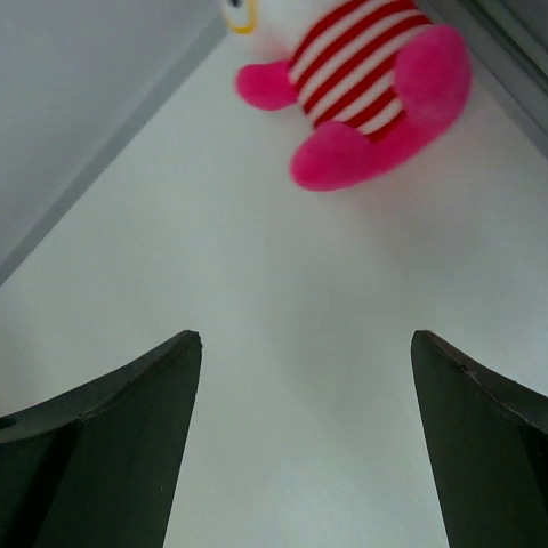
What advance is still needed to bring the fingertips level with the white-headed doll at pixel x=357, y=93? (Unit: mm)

140mm.

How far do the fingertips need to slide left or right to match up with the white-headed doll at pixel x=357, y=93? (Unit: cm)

Right 2.5cm.

